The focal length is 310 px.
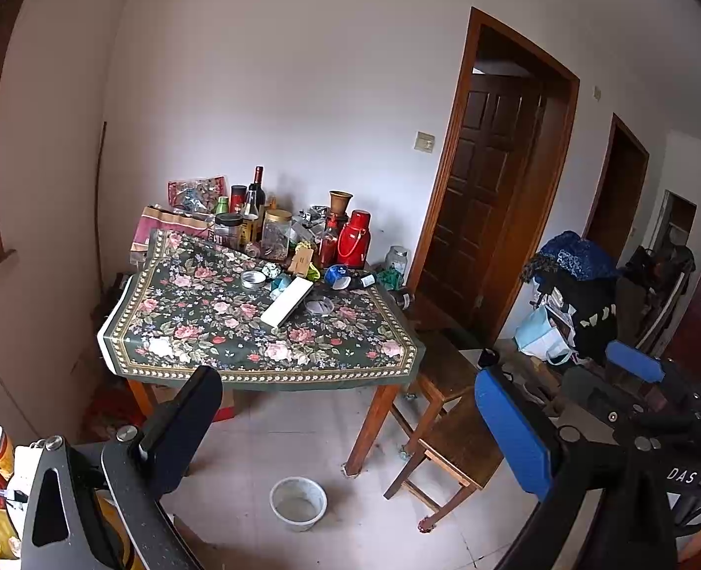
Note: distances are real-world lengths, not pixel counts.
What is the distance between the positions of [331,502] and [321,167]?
1318 millimetres

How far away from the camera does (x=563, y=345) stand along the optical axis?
1.245 meters

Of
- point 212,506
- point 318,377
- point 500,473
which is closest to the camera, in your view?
point 318,377

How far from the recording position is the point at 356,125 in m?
1.115

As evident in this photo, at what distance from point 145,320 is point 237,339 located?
23.0 cm

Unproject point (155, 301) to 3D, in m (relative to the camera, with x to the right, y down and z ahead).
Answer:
(-0.485, 0.041, 0.645)

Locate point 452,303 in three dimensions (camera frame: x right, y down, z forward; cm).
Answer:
(80.1, 14.3, 231.0)

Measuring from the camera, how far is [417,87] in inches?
42.10

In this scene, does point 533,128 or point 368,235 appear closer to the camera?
point 368,235

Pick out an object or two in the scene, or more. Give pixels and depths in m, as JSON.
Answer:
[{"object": "blue cup", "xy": [336, 276], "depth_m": 0.866}, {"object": "dark floral cloth", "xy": [229, 330], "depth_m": 0.627}, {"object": "long white box", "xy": [287, 301], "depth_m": 0.712}, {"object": "red thermos", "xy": [353, 239], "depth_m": 0.983}, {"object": "white bowl", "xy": [298, 503], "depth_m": 0.884}, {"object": "small tin", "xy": [253, 278], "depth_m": 0.841}]

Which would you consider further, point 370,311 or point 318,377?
point 370,311

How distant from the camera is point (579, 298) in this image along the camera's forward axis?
134.0 centimetres

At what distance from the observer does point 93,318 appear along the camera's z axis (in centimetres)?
97.2

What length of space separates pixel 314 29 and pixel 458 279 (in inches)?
75.91

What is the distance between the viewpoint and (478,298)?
6.822 ft

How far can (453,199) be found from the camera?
219.3 cm

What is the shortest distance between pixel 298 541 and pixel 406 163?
1550mm

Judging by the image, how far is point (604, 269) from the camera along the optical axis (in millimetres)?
1404
